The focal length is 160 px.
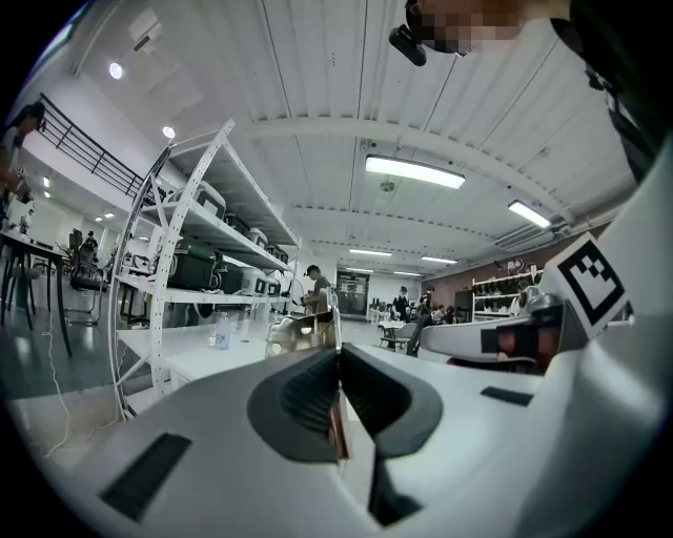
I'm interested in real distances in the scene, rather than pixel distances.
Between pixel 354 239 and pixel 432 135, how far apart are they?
3.324 m

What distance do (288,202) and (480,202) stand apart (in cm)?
352.1

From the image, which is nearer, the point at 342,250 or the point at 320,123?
the point at 320,123

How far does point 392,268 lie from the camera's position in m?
4.780

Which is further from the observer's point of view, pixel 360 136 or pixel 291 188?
pixel 291 188

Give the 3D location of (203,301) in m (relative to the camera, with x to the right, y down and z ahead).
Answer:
(-0.708, 0.175, 0.681)

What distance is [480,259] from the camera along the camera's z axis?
3856 millimetres

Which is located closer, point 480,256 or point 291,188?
point 291,188

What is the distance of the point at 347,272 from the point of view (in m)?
5.086

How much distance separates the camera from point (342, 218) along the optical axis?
132.20 inches

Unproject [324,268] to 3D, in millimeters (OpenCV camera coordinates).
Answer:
(-420, 11, 5040)

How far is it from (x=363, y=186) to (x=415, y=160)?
0.906 metres

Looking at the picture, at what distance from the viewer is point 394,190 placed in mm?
2326

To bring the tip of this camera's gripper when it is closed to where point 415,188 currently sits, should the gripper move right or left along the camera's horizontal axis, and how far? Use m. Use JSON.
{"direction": "right", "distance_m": 1.219}

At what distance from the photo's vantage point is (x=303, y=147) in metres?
1.708

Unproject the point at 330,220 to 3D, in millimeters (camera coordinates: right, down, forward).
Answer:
(-154, -1094, 3503)

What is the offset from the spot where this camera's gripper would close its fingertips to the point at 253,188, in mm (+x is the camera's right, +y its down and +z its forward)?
(-640, -657, 933)

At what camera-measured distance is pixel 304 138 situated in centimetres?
156.6

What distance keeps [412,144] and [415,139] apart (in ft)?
0.288

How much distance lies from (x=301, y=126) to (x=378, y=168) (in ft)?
3.032

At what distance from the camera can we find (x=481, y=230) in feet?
9.336

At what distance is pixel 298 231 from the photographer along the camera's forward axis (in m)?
3.833

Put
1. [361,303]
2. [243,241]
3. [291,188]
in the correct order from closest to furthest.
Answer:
[243,241] → [291,188] → [361,303]

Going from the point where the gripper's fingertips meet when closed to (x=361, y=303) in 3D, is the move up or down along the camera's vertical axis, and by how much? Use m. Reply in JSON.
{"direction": "down", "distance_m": 1.101}

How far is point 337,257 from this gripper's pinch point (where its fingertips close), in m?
4.874

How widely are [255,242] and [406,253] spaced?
14.396 feet

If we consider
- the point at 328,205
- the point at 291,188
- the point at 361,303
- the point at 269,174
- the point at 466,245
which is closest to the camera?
the point at 269,174
